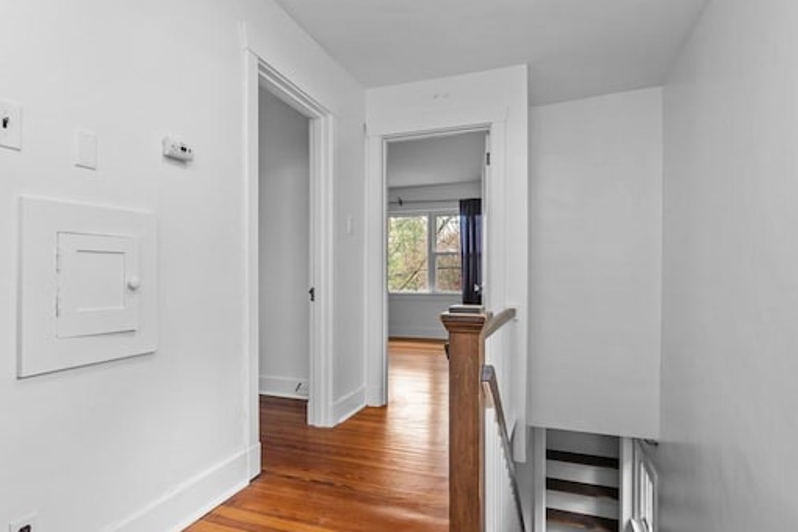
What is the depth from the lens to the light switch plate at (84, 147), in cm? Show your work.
Edges: (88, 130), (86, 169)
True size parallel to the image plane ≈ 11.9 cm
Size in the image = √((88 - 86)² + (169 - 130)²) = 39 px
Focal length ≈ 470 px
Distance = focal length · true size / size in the image = 470 · 11.9 / 39 = 143.4 cm
